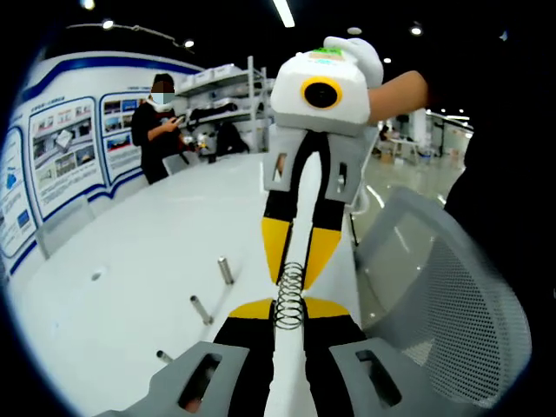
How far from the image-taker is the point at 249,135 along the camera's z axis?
2.428 metres

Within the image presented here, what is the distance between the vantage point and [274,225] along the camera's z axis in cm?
12.9

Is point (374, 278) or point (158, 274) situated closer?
point (374, 278)

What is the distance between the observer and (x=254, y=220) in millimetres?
501

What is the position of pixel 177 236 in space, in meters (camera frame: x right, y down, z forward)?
(-0.285, 0.064, 0.441)

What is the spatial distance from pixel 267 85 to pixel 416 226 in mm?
3307

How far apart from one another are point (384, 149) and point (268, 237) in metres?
4.937

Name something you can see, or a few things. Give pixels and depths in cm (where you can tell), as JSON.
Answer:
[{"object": "spring", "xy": [289, 300]}, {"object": "mesh office chair", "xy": [433, 287]}, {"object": "person", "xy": [161, 122], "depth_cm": 112.6}]

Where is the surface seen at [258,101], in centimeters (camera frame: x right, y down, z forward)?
(-34.8, -161.4, 229.4)

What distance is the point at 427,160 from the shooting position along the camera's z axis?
3789 mm

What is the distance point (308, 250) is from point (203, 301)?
0.233m

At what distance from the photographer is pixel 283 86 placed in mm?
103

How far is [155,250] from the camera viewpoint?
385 millimetres

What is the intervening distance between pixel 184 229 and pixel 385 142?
510.6 centimetres

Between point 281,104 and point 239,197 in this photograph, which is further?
point 239,197

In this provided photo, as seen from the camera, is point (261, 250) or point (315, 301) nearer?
point (315, 301)

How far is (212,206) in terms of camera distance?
0.611 m

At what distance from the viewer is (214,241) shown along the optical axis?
418 mm
